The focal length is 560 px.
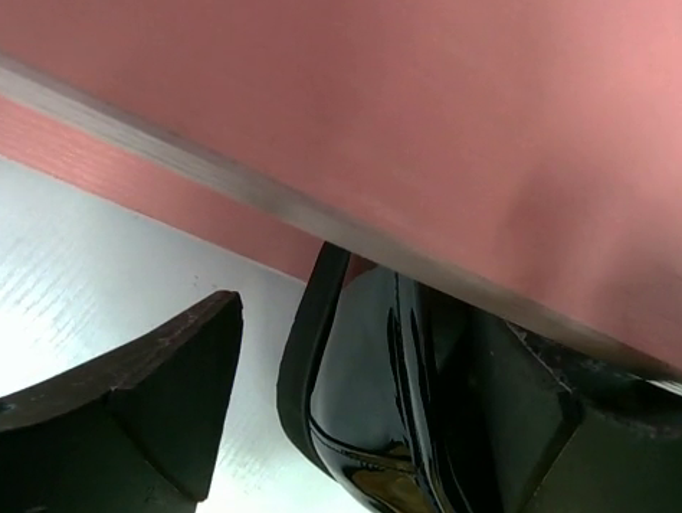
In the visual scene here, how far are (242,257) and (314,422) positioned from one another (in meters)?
0.084

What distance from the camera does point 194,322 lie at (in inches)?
4.64

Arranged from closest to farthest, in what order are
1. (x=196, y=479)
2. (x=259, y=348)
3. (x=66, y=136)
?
(x=196, y=479) → (x=66, y=136) → (x=259, y=348)

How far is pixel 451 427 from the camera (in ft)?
0.435

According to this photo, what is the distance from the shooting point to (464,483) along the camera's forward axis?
5.10 inches

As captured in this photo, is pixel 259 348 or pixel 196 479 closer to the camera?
pixel 196 479

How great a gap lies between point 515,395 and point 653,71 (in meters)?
0.060

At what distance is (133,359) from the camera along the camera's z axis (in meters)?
0.098

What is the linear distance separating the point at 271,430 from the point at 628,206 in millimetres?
207

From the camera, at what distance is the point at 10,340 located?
0.681 ft

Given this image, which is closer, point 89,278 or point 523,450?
point 523,450

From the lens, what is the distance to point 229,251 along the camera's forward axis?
0.234 meters

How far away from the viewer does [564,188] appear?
0.193ft

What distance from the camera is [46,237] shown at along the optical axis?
8.28 inches

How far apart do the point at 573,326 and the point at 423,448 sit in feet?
0.260

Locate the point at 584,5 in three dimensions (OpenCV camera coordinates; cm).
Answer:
(2.7, -2.8, 5.9)

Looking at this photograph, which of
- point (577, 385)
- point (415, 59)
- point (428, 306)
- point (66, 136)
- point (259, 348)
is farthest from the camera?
point (259, 348)

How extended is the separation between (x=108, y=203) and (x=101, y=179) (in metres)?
0.018

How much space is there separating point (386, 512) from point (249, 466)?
9.9 cm

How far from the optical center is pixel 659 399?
2.85 inches

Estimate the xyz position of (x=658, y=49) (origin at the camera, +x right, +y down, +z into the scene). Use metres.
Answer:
(0.038, -0.024, 0.063)

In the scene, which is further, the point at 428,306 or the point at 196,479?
the point at 428,306

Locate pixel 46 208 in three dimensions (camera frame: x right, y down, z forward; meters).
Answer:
(-0.107, -0.018, 0.210)
